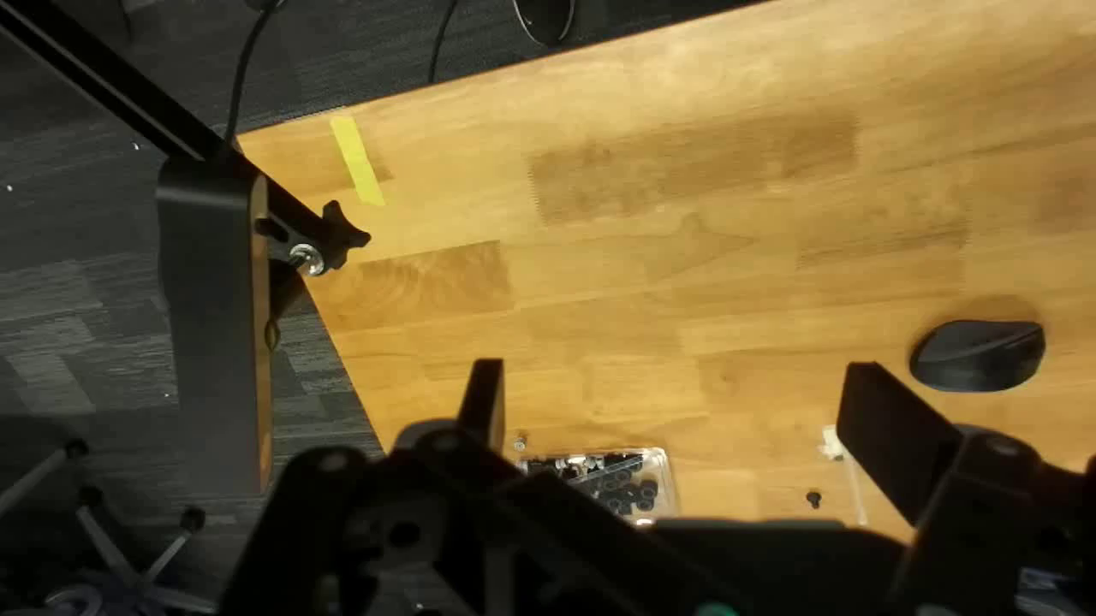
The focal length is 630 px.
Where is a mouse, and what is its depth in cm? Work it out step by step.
Position in the image: (976, 356)
Edge pixels: (977, 321), (977, 391)
Apparent span = 391 - 321 = 70 px
Physical span ≈ 6.2 cm
Distance from the camera = focal length * physical span / apparent span = 630 * 6.2 / 70 = 55.8 cm
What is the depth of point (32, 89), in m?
1.568
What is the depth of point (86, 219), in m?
1.743
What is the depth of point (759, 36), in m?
0.487
